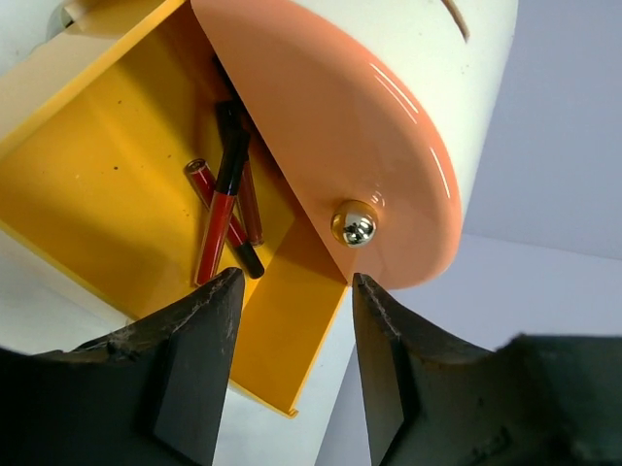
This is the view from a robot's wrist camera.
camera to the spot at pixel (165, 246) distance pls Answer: Around 0.224 m
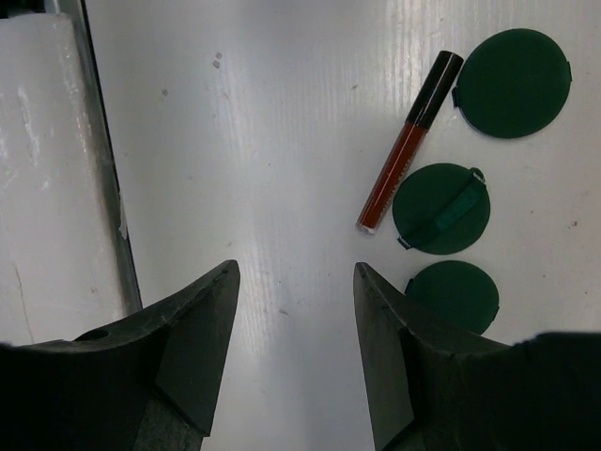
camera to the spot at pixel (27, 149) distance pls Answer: Around 0.254 m
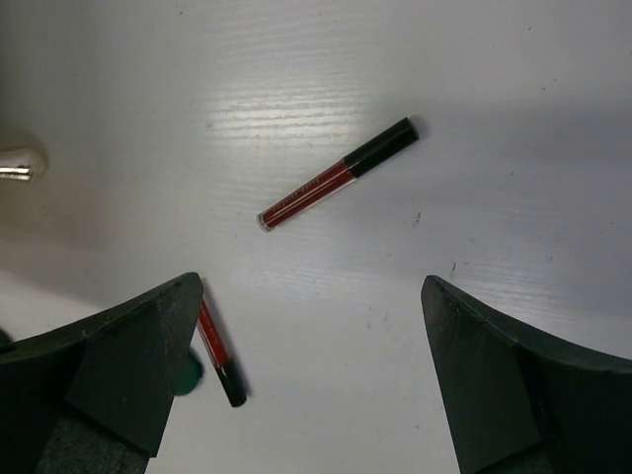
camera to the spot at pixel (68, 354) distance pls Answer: Around 0.075 m
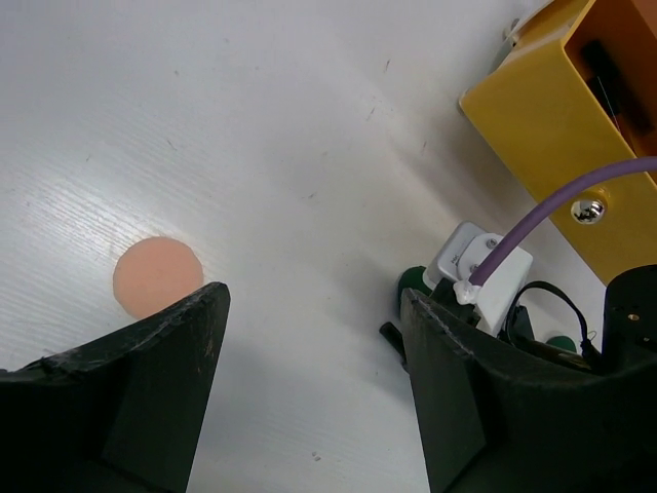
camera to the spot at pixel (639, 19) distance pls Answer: Around 0.271 m
